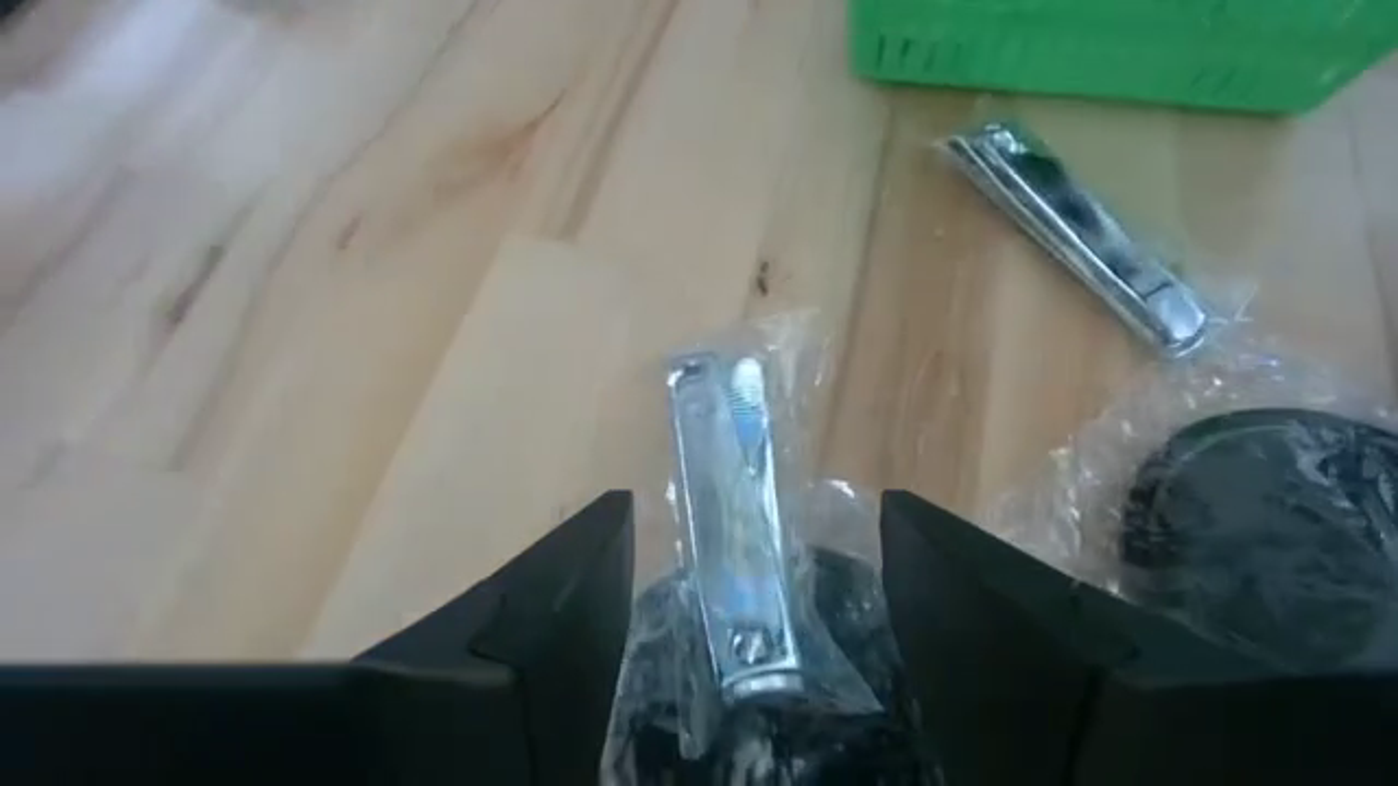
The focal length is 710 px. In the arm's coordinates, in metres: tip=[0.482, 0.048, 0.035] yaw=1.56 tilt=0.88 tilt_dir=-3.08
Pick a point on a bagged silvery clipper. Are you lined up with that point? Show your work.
Bagged silvery clipper: at (724, 525)
Where the gripper would land, going straight down: (770, 577)
Gap right in the image: about -0.009 m
Gap up in the image: about 0.012 m
Image right, in the arm's axes = (cos(yaw), sin(yaw)) = (cos(1.56), sin(1.56)) = (0.011, 1.000)
Image up, in the arm's axes = (-sin(yaw), cos(yaw)) = (-1.000, 0.011)
Move = gap right * image right + gap up * image up = -0.009 * (0.011, 1.000) + 0.012 * (-1.000, 0.011) = (-0.012, -0.009) m
Target = tip + move = (0.482, 0.048) + (-0.012, -0.009) = (0.470, 0.039) m
Distance to move = sqrt((-0.012)^2 + (-0.009)^2) = 0.015 m
Lined up (within 0.02 m)? 0.015 < 0.02, so yes
